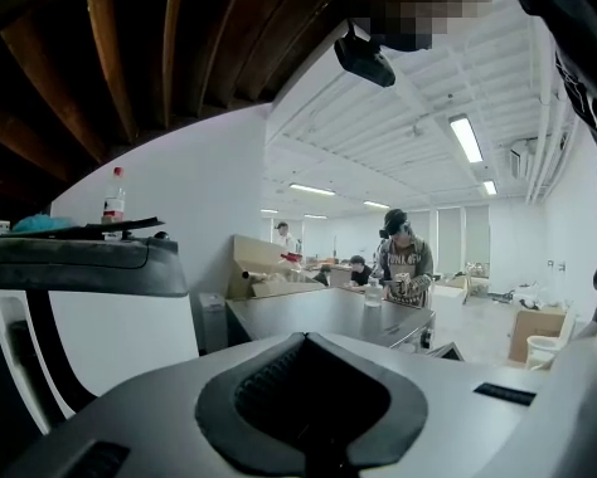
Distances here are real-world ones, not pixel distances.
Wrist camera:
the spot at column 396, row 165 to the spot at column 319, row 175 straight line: 160 centimetres
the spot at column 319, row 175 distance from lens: 401 centimetres
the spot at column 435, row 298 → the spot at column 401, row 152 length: 243 centimetres
